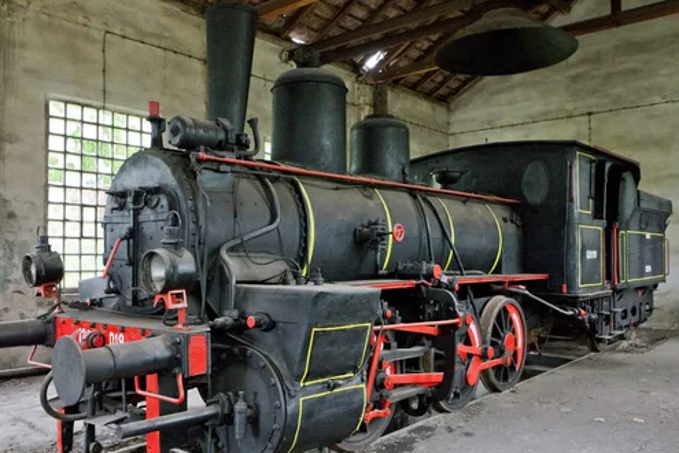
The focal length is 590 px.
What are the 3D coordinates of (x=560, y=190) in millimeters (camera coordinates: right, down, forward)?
(2212, -362, 6005)

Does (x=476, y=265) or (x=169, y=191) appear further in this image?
(x=476, y=265)

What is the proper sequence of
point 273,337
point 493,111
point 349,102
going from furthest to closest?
1. point 493,111
2. point 349,102
3. point 273,337

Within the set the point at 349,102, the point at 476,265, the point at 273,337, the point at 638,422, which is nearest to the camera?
the point at 273,337

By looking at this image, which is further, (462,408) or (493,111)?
(493,111)

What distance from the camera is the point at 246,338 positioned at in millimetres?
2977

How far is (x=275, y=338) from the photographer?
2877 mm

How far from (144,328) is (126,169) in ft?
3.81

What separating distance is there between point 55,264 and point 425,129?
36.1 ft

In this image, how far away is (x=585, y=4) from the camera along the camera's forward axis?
40.9 feet

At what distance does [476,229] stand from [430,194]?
1.97 ft

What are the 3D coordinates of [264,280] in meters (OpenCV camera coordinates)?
(-0.42, 0.30, 3.26)

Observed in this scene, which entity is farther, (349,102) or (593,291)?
(349,102)

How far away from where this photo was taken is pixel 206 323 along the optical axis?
9.58ft

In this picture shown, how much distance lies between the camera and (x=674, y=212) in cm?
1139

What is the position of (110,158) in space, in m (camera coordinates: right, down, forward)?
(-2.89, -0.86, 7.29)

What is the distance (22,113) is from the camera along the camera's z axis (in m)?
6.41

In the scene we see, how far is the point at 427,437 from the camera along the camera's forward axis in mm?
4029

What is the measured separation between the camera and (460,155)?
22.2 ft

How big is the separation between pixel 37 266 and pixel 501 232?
4.09 metres

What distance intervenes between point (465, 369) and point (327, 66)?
759cm

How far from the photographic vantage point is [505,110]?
44.2 ft

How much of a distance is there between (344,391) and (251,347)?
0.57 meters
